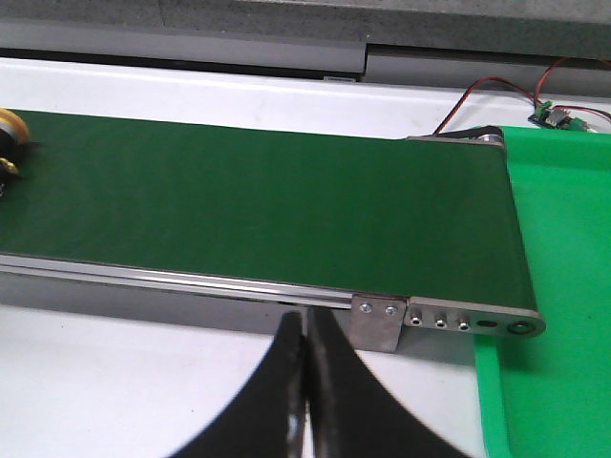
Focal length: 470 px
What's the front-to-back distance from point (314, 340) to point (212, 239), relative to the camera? 0.221m
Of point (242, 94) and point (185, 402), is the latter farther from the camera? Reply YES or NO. NO
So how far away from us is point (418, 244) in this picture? 0.311m
